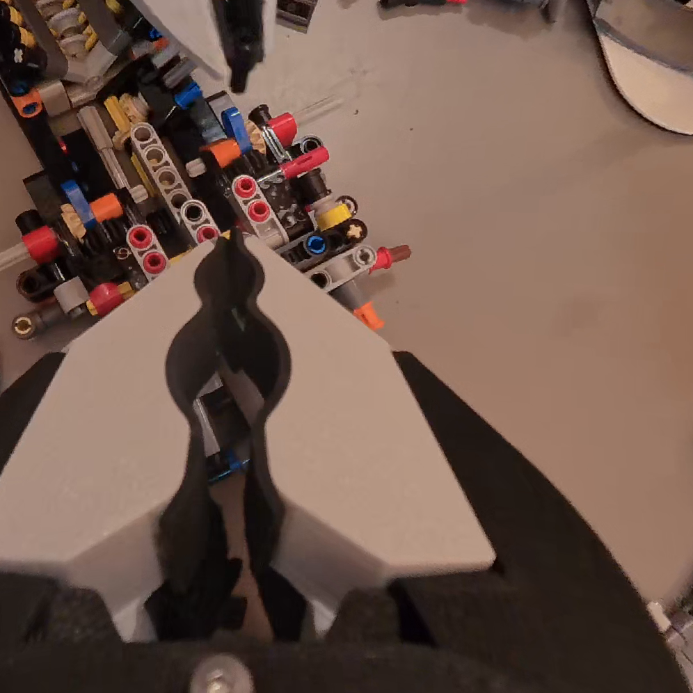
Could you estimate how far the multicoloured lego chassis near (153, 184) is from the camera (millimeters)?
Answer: about 149 millimeters
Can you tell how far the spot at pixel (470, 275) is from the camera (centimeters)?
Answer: about 20.4 centimeters
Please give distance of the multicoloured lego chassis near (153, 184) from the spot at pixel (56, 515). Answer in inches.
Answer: about 4.4 inches
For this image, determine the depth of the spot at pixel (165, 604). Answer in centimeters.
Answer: about 16.1 centimeters
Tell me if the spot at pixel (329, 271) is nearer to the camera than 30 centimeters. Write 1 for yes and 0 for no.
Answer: 1
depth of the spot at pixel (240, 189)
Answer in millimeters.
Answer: about 154 millimeters
